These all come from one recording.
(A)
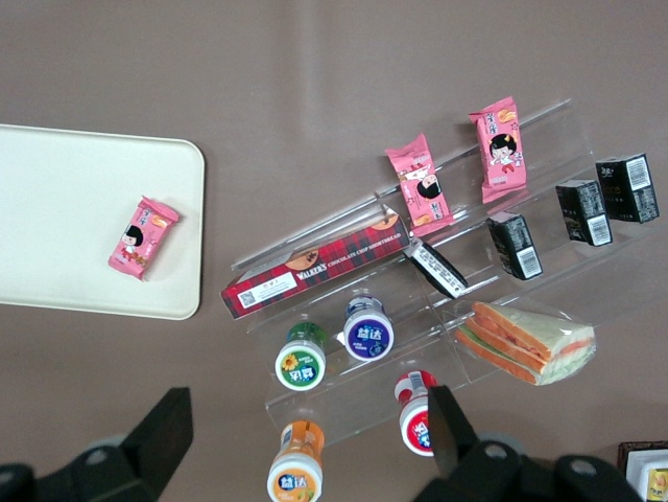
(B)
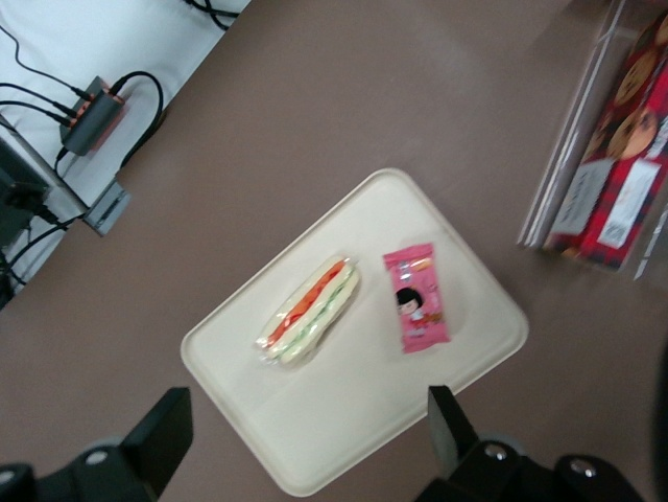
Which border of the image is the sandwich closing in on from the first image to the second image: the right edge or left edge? Left edge
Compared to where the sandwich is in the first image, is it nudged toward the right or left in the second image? Left
